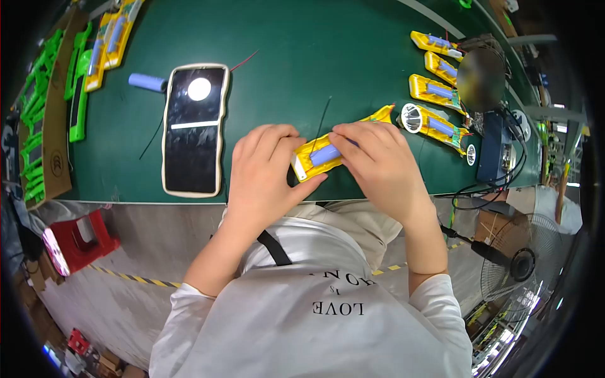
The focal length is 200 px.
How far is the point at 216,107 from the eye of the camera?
0.673ft

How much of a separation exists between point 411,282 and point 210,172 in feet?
1.278

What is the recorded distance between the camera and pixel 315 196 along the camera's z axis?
26.3cm

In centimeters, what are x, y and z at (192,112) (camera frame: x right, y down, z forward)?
(-12.5, -8.9, 20.0)

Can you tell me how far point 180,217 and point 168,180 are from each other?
0.859 metres

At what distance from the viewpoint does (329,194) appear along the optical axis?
0.883 ft

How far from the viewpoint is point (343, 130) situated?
207 mm

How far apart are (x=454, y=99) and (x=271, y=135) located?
0.346m

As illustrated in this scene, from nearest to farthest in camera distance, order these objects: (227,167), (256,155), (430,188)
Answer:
(256,155) → (227,167) → (430,188)

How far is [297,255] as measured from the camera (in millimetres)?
333

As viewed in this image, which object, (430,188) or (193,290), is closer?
(193,290)

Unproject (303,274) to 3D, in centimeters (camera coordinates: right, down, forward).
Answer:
(1.1, 12.7, 26.5)

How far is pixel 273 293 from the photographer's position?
0.214m

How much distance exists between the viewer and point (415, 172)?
0.192 meters

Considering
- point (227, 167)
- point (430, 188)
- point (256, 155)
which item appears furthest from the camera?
point (430, 188)

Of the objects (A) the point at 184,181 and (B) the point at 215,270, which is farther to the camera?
(B) the point at 215,270

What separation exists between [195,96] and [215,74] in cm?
3.5

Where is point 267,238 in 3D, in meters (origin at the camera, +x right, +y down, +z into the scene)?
(-0.050, 0.089, 0.330)

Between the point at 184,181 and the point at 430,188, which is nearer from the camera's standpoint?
the point at 184,181

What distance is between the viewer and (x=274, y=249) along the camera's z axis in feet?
1.093

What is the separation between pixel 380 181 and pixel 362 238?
0.956 ft

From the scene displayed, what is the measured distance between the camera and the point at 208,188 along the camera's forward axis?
0.742ft

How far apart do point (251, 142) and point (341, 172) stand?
0.431 feet
